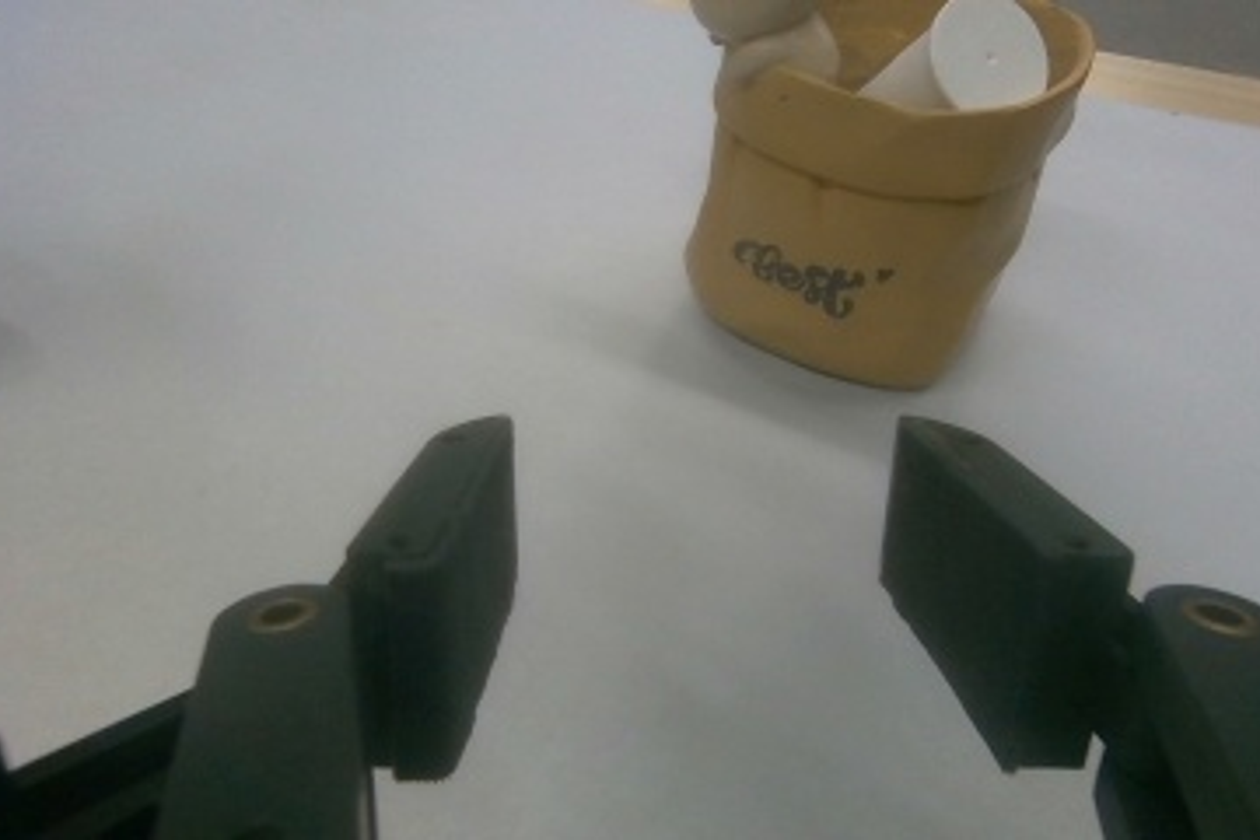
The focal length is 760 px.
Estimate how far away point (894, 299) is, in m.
0.174
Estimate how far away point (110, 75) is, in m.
0.361
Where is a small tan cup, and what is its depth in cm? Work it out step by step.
Location: (862, 225)
Opposite edges: (715, 96), (1025, 226)
Size in the image = √((1025 − 715)² + (226 − 96)²) = 336 px
Real size ≈ 7.6 cm
Distance = focal length × real size / size in the image = 760 × 7.6 / 336 = 17.2 cm
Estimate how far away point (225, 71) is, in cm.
35.7
